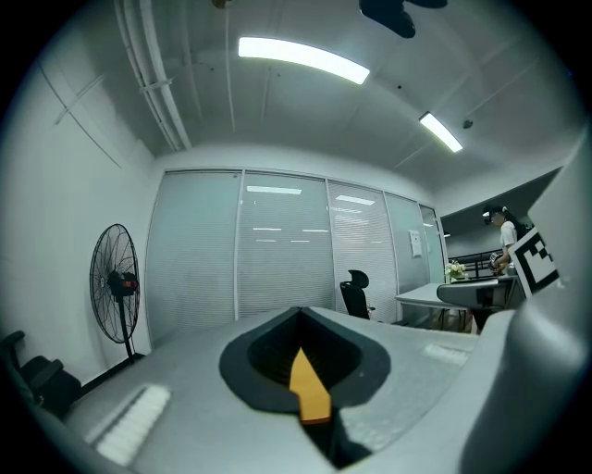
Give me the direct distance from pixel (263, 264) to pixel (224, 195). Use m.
Best guess: 0.87 m.
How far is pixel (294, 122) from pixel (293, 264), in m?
approx 2.17 m
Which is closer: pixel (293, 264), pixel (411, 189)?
Pixel (293, 264), I think.
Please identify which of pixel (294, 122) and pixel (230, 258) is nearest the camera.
The nearer one is pixel (230, 258).
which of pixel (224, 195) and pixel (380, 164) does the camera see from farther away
Pixel (380, 164) is further away.
